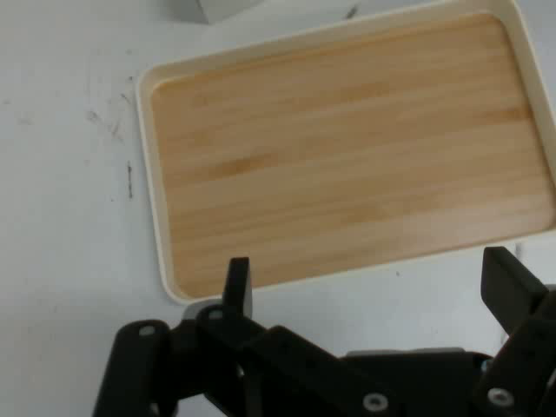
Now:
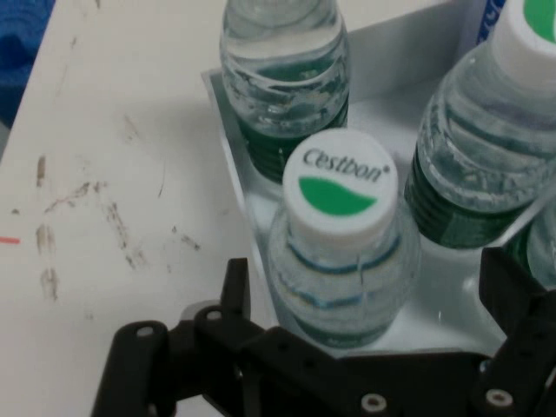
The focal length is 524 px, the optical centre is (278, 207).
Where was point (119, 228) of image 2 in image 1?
out of view
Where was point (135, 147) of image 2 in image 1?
out of view
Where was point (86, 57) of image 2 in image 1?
out of view
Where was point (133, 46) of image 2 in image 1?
out of view
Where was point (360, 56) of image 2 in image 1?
out of view
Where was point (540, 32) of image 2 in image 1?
out of view
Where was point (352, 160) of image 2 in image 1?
out of view
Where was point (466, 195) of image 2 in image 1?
out of view
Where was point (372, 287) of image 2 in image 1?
out of view
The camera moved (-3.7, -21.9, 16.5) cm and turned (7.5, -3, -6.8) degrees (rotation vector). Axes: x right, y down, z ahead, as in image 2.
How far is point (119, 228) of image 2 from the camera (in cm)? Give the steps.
In image 1: out of view, so can't triangulate
Estimated depth ≈ 34.5 cm
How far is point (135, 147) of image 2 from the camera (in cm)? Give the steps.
In image 1: out of view, so can't triangulate
Estimated depth ≈ 36.7 cm
